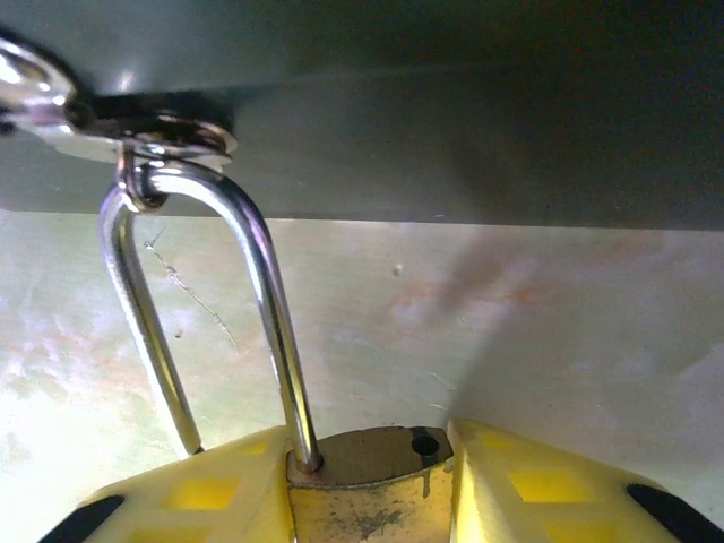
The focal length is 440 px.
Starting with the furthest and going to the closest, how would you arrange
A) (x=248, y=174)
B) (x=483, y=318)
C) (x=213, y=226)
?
(x=213, y=226) → (x=483, y=318) → (x=248, y=174)

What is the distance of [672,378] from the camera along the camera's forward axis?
3.31 inches

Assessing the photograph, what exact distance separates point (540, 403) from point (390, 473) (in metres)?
0.036

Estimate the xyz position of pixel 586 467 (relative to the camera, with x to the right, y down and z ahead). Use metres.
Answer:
(0.035, 0.031, 0.069)

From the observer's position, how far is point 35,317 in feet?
0.447

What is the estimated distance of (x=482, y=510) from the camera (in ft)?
0.216

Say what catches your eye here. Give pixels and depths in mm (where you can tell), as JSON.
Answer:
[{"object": "brass padlock", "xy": [362, 505], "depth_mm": 75}, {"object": "silver shackle", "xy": [266, 294], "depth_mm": 63}, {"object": "hasp ring", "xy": [126, 171]}]

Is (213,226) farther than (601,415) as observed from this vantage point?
Yes

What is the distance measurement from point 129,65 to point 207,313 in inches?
3.26

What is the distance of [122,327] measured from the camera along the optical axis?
0.125 meters

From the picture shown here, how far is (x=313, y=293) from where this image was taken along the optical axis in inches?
4.26

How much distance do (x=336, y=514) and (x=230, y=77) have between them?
0.070 metres

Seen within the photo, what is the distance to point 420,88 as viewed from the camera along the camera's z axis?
0.157 ft

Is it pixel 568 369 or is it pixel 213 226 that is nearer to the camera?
pixel 568 369

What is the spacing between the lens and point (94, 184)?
98mm

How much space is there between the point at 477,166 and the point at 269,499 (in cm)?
6.1

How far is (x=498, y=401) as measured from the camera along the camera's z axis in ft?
0.306

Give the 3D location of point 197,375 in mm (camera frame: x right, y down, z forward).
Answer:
(-44, 27, 116)
